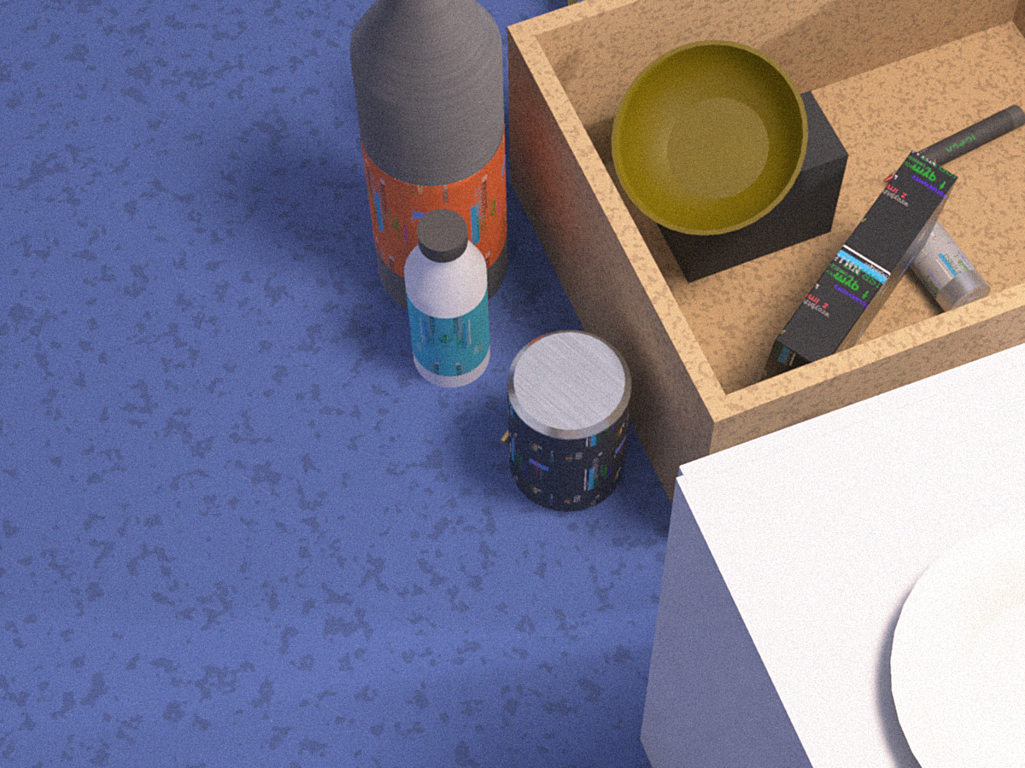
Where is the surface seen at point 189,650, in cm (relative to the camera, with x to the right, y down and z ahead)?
(-19.8, 16.3, 122.7)

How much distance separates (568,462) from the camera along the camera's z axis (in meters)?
1.202

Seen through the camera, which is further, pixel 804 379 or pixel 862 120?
pixel 862 120

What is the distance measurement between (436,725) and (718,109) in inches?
16.67

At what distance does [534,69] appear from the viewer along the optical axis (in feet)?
4.020

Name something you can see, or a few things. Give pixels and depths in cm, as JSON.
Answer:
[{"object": "can", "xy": [568, 420], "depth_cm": 117.7}, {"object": "box", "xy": [864, 268], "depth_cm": 121.0}]

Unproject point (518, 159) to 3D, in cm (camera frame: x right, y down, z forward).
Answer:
(0.4, -15.1, 134.3)

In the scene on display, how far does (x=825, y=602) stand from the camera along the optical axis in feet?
2.806

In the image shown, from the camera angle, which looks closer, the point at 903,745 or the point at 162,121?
the point at 903,745

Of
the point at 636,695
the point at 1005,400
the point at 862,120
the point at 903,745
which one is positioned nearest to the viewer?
the point at 903,745

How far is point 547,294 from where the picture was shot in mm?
1347

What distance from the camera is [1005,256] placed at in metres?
1.354

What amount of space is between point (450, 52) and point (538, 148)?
0.169 m

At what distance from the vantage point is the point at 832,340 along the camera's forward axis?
1189 millimetres

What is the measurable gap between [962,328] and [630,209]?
12.18 inches

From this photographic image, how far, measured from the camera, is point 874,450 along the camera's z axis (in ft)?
2.919

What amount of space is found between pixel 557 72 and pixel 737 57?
0.382ft

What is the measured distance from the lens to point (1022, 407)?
899 millimetres
